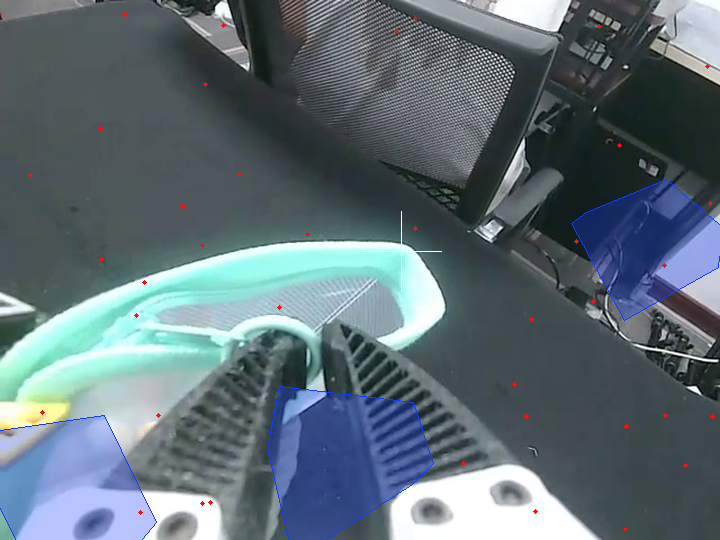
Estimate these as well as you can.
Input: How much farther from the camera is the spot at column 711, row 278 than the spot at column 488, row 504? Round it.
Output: Along the optical axis, the spot at column 711, row 278 is offset behind the spot at column 488, row 504 by 178 centimetres.
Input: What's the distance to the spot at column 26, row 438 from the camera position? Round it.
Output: The distance from the camera to the spot at column 26, row 438 is 11 centimetres.
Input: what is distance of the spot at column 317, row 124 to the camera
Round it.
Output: The depth of the spot at column 317, row 124 is 61 centimetres.
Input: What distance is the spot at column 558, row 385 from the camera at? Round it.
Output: In this image, the depth of the spot at column 558, row 385 is roughly 43 centimetres.
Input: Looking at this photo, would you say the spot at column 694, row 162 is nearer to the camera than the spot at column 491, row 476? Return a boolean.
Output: False
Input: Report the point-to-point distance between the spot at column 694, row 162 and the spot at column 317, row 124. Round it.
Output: The segment joining the spot at column 694, row 162 and the spot at column 317, row 124 has a length of 162 centimetres.
